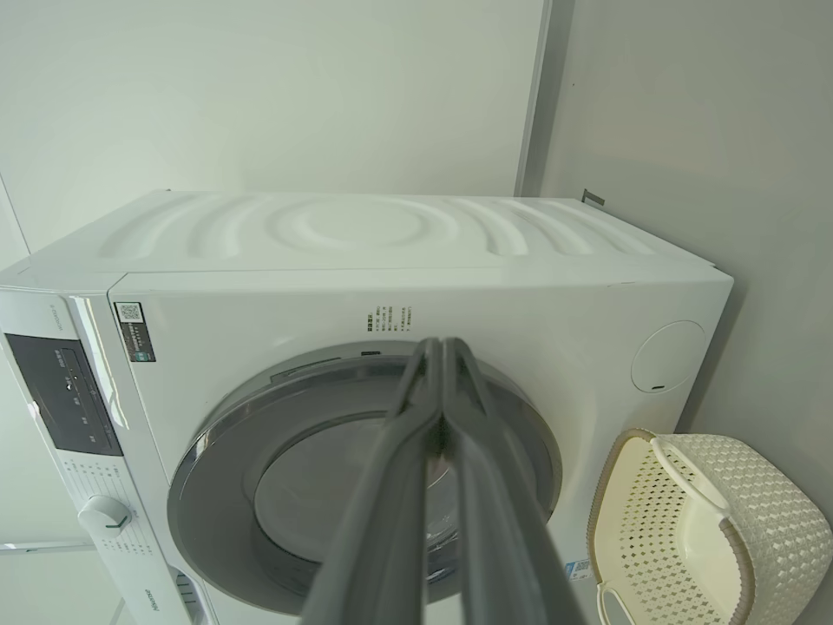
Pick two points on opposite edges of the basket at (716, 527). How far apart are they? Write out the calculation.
Real size ≈ 26.4 cm
Endpoints: (589, 527), (829, 527)
Size in the image = 829 − 589 = 240 px
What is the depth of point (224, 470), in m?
0.431
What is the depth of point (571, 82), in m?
0.844
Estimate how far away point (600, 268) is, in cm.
44.8
